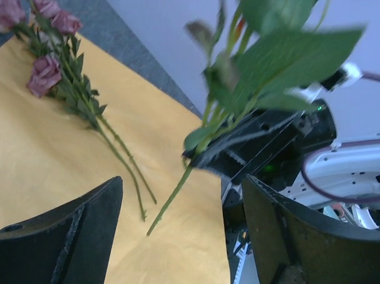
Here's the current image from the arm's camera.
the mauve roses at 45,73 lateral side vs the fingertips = left
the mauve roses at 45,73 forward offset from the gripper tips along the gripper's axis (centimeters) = 27.7
